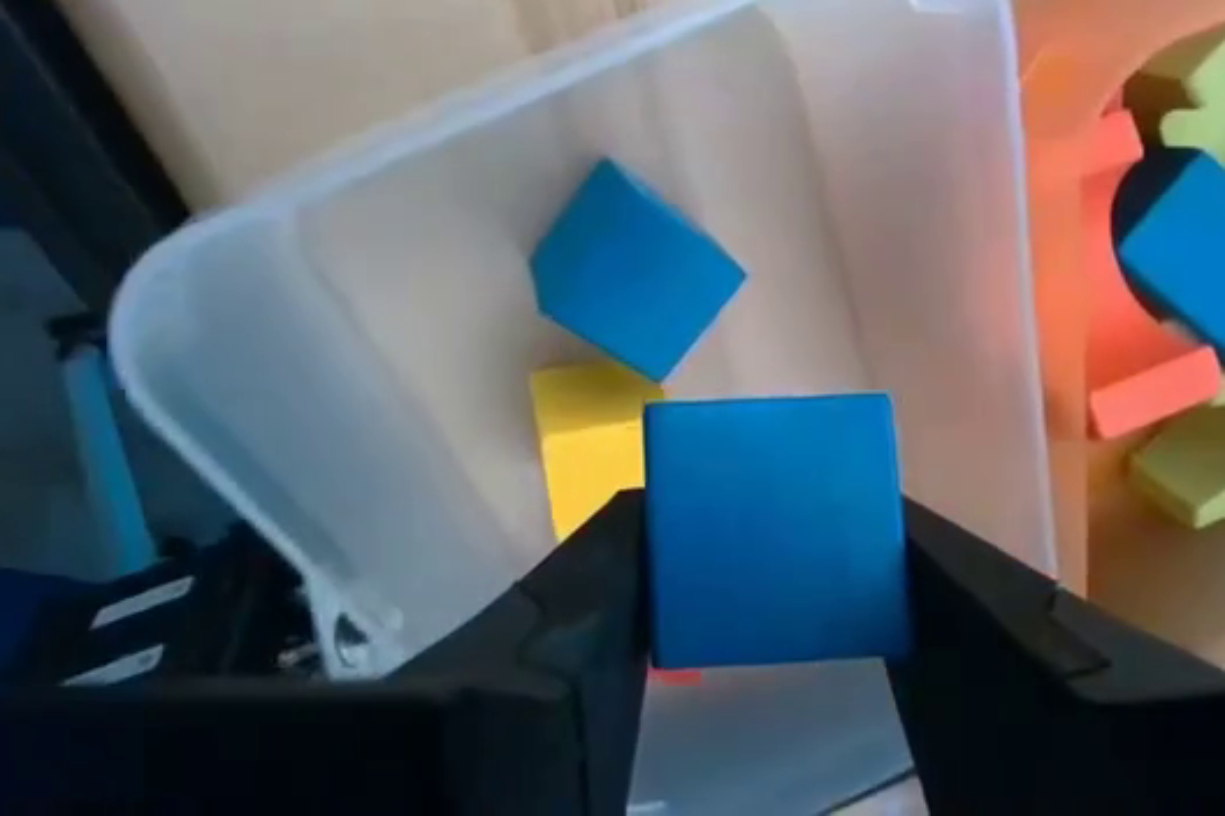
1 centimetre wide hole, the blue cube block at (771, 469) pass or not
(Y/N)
N
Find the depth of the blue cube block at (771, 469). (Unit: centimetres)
The camera is 8.6 centimetres from the blue cube block at (771, 469).
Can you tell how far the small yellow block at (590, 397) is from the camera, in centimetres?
Somewhere near 16.8 centimetres.
